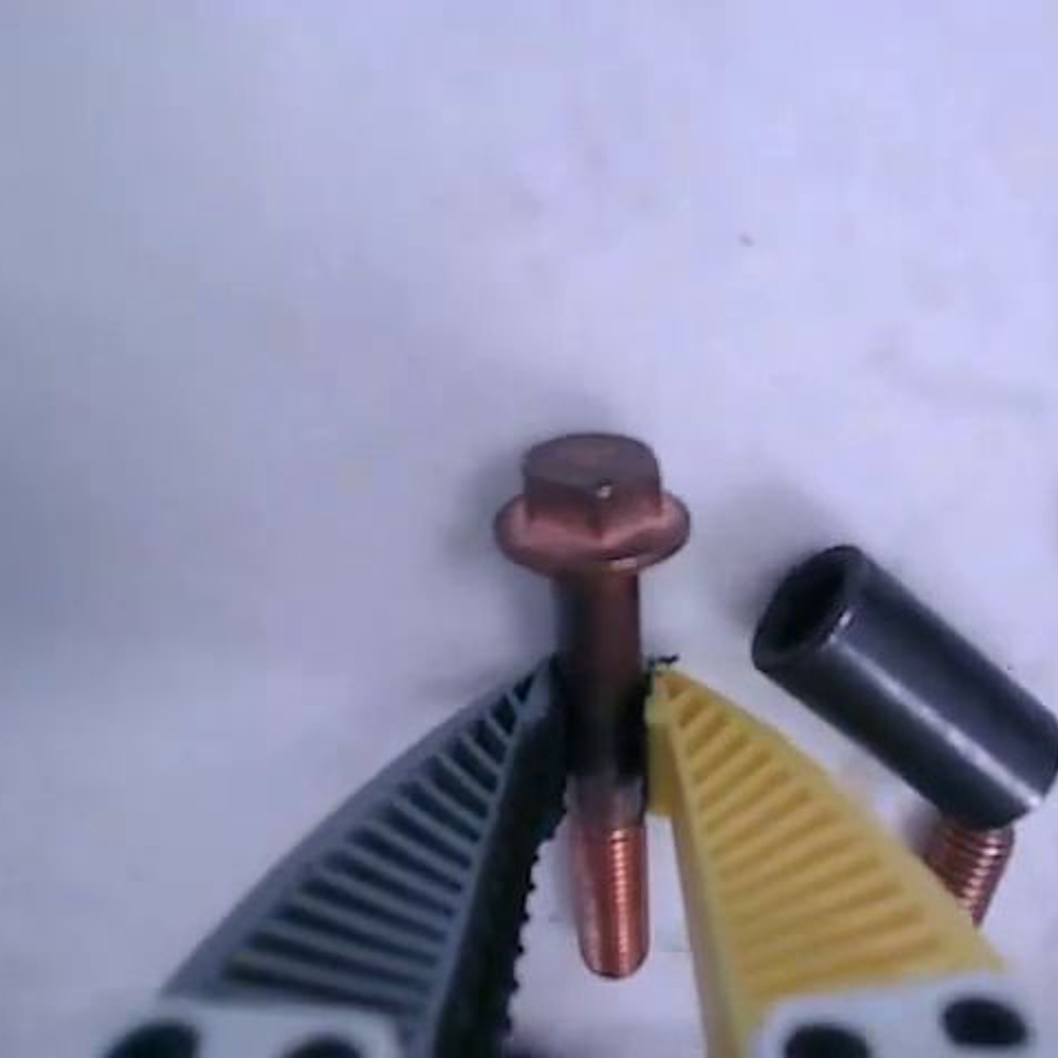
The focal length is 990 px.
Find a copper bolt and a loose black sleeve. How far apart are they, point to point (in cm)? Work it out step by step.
Copper bolt: at (589, 510), depth ≈ 10.3 cm
Loose black sleeve: at (909, 691), depth ≈ 11.2 cm
Gap in the image plane ≈ 4.1 cm
Depth gap = 11.2 − 10.3 = 0.9 cm
Straight-line distance = √(gap in the image plane² + depth gap²) = √(4.1² + 0.9²) = 4.2 cm
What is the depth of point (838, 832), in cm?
9.7
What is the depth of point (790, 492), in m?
0.121
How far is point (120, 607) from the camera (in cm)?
12.2
